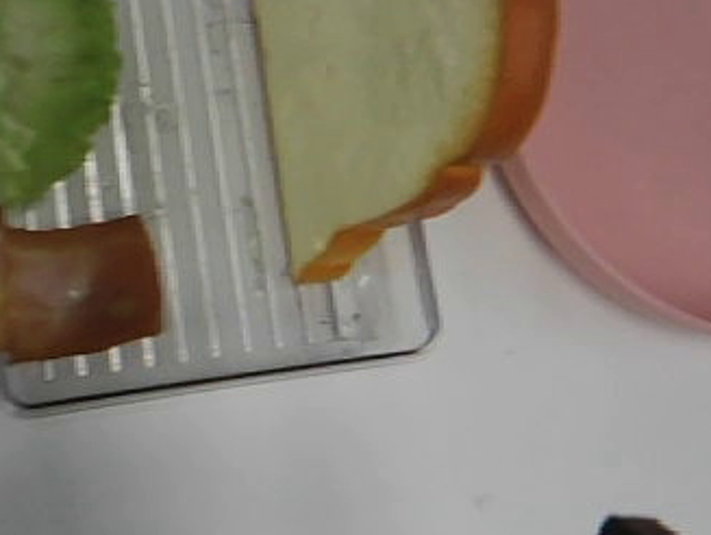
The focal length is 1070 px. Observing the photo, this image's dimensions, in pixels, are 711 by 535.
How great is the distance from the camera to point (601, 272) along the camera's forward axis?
38.6 centimetres

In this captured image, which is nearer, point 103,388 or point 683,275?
point 103,388

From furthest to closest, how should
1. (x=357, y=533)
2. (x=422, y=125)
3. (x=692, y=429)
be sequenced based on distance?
(x=692, y=429) > (x=357, y=533) > (x=422, y=125)

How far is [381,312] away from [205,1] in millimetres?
127

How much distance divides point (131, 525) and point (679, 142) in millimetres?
252

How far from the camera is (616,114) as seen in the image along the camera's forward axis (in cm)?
42.2

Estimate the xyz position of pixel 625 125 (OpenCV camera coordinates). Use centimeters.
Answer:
(10.2, -5.4, 42.2)

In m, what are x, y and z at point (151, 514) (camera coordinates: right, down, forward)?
(-0.065, 0.078, 0.334)

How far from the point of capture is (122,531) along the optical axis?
1.082ft

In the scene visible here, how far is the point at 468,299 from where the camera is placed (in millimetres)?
389

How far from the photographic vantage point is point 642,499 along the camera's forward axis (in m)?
0.394

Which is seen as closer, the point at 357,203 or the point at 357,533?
the point at 357,203

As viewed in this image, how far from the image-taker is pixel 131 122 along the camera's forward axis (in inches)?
14.29

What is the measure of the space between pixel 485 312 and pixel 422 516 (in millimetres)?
77

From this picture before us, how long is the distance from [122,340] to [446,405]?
0.379 ft

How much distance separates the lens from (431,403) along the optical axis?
1.230ft

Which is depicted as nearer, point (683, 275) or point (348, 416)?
point (348, 416)

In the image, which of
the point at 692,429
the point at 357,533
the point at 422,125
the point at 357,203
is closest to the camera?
the point at 422,125

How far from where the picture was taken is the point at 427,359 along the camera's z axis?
0.378m

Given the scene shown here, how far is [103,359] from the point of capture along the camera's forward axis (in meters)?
0.340

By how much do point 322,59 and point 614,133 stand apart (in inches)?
5.30

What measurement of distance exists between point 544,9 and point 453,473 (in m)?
0.171

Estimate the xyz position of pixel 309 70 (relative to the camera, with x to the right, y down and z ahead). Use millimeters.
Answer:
(-15, -63, 347)
